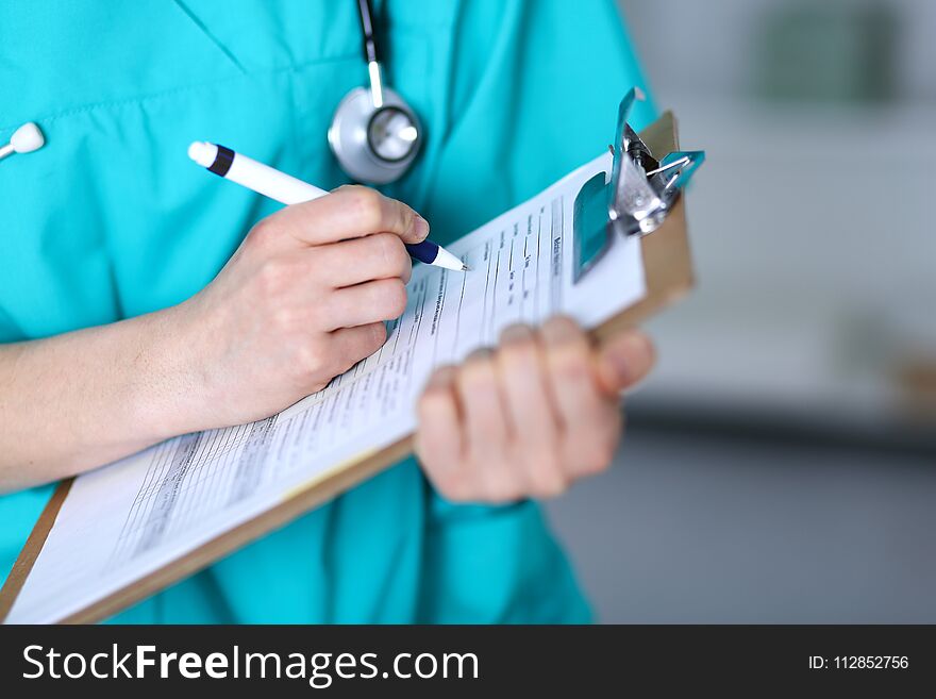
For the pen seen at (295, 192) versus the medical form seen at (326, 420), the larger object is the medical form.
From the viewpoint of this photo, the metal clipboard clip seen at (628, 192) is fifty-nine centimetres away.
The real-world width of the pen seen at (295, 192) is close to one centimetre.
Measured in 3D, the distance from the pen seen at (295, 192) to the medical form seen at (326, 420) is ten centimetres.
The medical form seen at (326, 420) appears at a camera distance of sixty-one centimetres.
